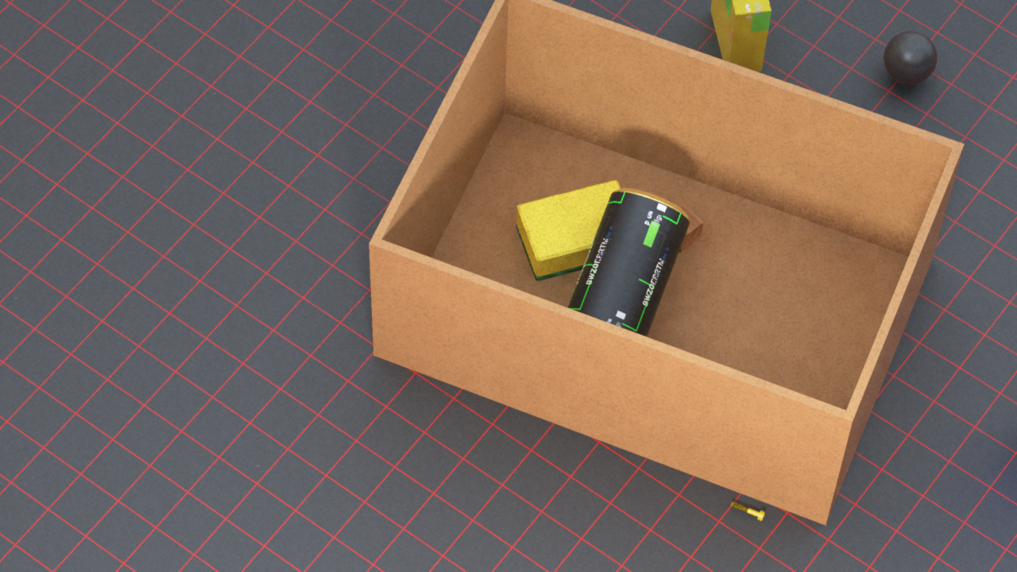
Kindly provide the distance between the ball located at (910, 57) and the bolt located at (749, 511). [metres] 0.43
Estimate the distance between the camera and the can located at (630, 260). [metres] 2.28
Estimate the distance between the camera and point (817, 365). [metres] 2.33
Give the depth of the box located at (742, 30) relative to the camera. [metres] 2.42
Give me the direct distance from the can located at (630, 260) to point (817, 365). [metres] 0.18
